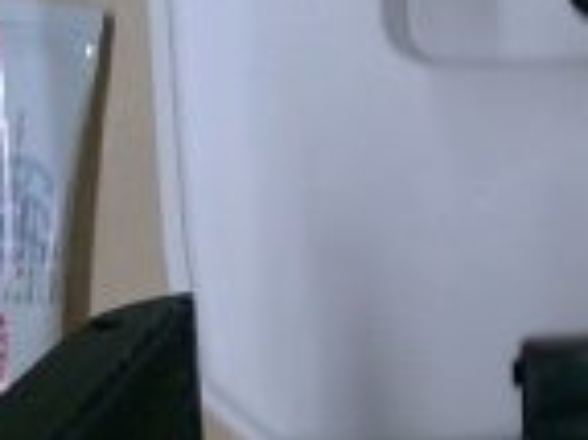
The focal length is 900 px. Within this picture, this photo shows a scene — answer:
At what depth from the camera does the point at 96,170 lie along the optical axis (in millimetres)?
289

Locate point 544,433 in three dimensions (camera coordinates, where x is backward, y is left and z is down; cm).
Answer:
(-13.8, -4.0, 3.4)

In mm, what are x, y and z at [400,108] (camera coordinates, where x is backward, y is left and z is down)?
(-139, -17, -17)

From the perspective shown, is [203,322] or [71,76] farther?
[71,76]

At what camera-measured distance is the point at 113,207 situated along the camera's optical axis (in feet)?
0.950

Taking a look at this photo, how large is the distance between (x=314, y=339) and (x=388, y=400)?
0.015 metres

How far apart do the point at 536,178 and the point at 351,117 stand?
0.031 metres

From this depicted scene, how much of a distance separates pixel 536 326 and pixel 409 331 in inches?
0.81

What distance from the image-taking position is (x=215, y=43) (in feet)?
0.463

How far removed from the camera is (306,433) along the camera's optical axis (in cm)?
14.2

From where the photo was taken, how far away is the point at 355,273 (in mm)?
140

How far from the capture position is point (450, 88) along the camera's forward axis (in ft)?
0.456

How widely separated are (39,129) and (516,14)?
0.175m

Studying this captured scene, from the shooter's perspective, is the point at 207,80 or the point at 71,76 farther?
the point at 71,76

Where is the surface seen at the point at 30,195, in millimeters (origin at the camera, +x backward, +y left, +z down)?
(-274, 74, -7)

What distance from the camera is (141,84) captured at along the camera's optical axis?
28.9cm

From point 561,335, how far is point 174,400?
7.3cm

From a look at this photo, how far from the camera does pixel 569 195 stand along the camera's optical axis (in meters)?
0.138

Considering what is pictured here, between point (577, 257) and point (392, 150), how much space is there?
0.034 meters

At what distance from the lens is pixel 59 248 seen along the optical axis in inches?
10.83
